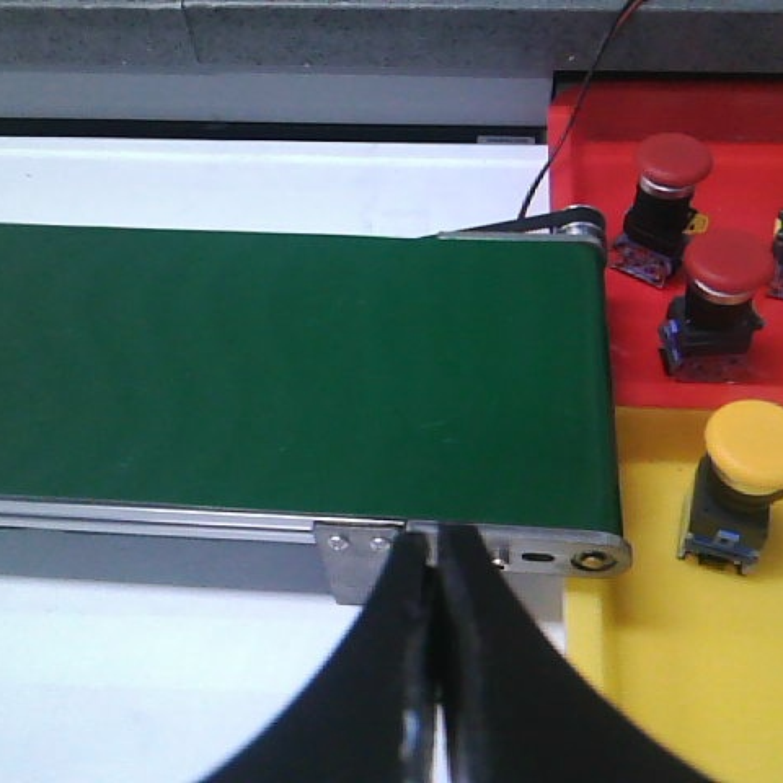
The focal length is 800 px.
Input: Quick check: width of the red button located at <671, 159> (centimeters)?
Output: 3.6 cm
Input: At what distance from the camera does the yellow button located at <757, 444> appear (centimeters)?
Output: 29.1 cm
